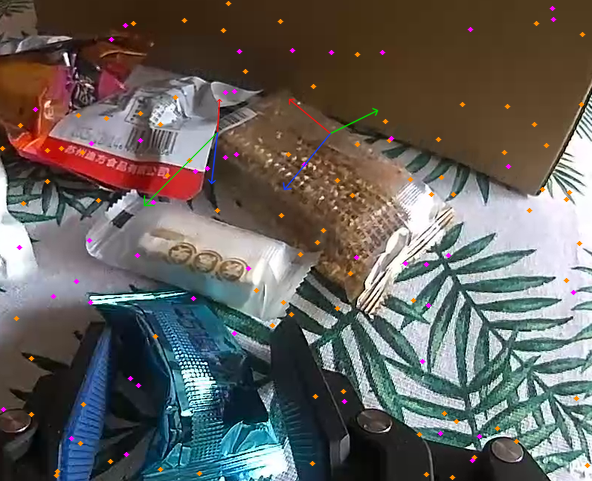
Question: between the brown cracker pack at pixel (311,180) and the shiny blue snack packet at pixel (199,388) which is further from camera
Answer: The brown cracker pack

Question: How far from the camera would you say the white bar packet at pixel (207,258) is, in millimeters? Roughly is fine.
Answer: 127mm

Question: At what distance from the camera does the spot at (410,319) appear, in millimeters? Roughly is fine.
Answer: 145mm

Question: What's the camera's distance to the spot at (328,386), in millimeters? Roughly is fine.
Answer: 92mm

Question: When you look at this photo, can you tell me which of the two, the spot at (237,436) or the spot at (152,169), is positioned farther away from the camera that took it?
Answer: The spot at (152,169)

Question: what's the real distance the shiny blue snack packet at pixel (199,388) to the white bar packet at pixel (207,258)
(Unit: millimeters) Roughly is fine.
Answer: 40mm

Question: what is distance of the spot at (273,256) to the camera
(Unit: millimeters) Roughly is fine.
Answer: 133mm

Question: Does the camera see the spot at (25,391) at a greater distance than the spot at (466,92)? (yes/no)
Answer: No

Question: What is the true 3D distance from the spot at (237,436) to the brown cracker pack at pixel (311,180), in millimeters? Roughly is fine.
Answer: 86mm

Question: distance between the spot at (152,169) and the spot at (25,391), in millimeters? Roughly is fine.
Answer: 88mm

